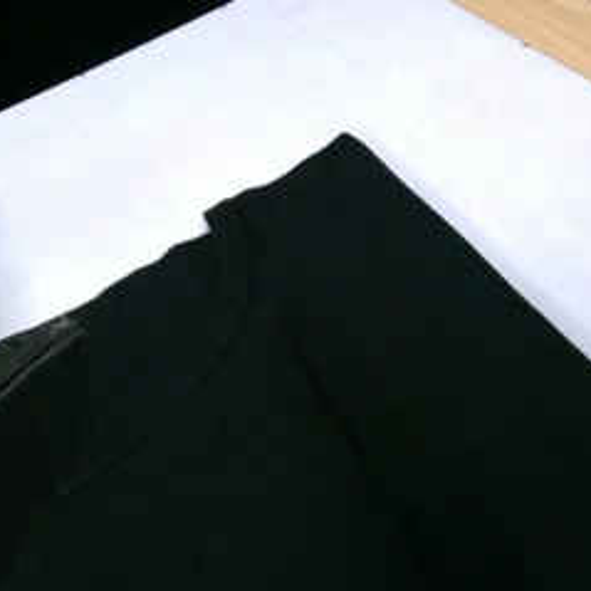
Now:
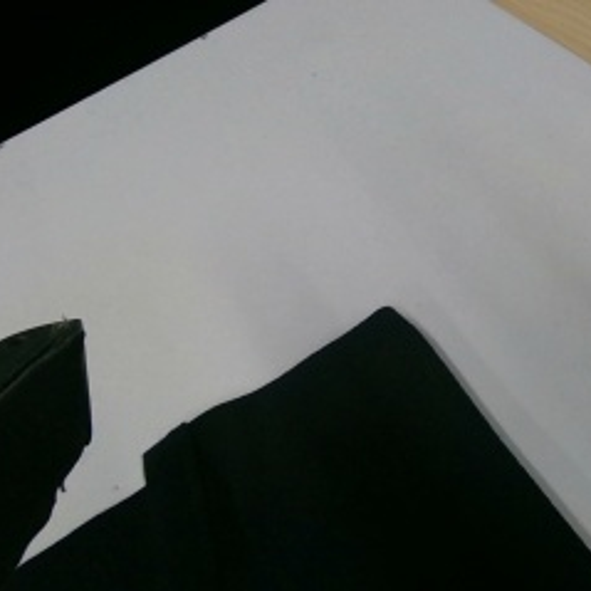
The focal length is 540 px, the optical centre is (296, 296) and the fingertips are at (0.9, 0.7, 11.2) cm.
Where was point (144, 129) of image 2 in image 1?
[187, 61]
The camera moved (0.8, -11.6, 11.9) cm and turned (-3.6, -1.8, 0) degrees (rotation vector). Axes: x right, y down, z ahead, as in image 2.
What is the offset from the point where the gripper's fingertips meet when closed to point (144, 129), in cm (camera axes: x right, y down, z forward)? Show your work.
Match in image 1: (187, 61)
Lens distortion: small
Corrected for the turn = (187, 61) rotated by (3.6, 1.8, 0) degrees = (202, 21)
Disparity in y = 21 - 129 = -108 px
Pixels from centre = 21 - 296 = -275 px
Depth = (focal length × move down - pixels from centre × move ahead) / disparity = (540 × (-11.6) - (-275) × 11.9) / (-108) = (-6264 - (-3272.5)) / (-108) = -2991.5 / (-108) = 27.7 cm
Right of the camera = (x - centre x) × depth / focal length = (144 - 296) × 27.7 / 540 = -7.8 cm
Down from the camera = (y - centre y) × depth / focal length = (129 - 296) × 27.7 / 540 = -8.6 cm
Offset = (right, down, depth) - fingertips = (-7.8, -8.6, 27.7) - (0.9, 0.7, 11.2) = (-8.7, -9.3, 16.5) cm
Would closing now pinch that exact spot? no
